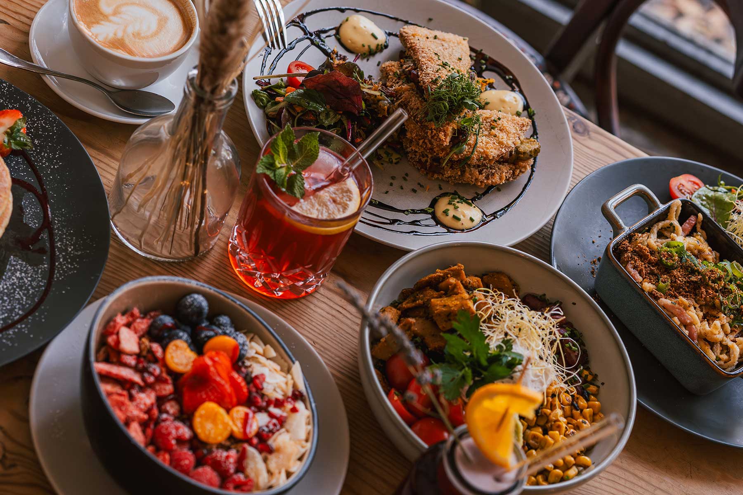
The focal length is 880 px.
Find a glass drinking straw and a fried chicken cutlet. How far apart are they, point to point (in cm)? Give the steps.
Glass drinking straw: pixel (572, 444), depth ~ 49.3 cm
Fried chicken cutlet: pixel (441, 140), depth ~ 79.3 cm
Offset across the image ~ 21.3 cm
Depth offset = 79.3 - 49.3 = 30.0 cm
Total distance = sqrt(offset across the image**2 + depth offset**2) = sqrt(21.3**2 + 30.0**2) = 36.8 cm
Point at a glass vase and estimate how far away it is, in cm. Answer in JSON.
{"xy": [177, 180], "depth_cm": 59.9}
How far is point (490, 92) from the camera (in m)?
0.899
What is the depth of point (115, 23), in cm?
70.8
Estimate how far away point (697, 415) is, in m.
0.702
